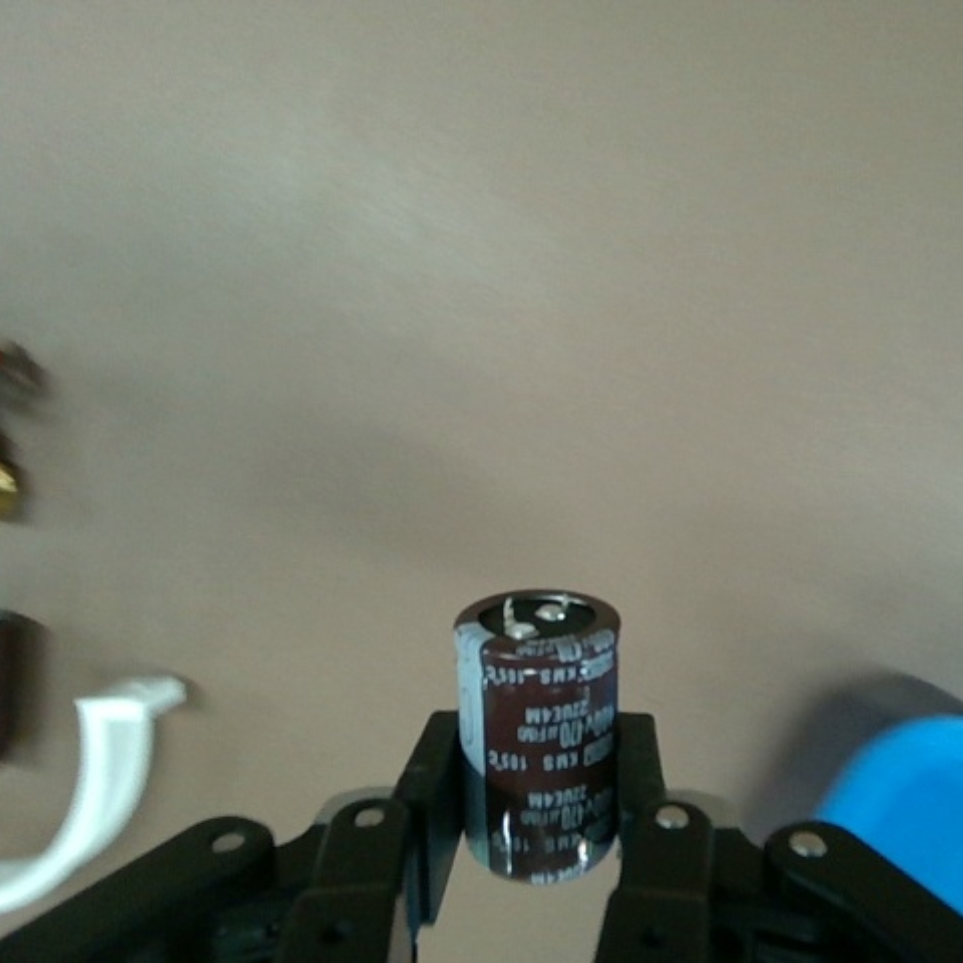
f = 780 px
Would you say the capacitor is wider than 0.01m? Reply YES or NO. YES
